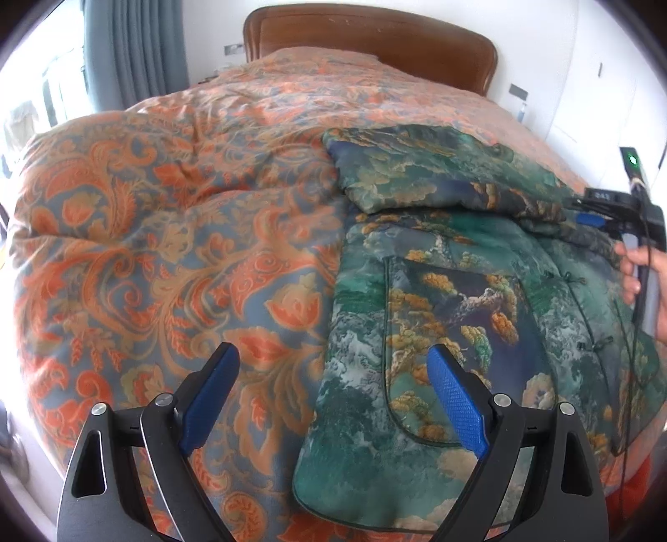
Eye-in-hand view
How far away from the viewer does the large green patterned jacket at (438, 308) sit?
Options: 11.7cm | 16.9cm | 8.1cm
16.9cm

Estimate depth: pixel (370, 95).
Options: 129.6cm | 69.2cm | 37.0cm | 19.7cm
69.2cm

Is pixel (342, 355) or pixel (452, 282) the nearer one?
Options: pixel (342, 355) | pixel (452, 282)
pixel (342, 355)

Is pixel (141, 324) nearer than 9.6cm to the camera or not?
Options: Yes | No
No

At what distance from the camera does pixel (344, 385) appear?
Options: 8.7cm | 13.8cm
13.8cm

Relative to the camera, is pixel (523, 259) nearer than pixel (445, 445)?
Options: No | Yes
No

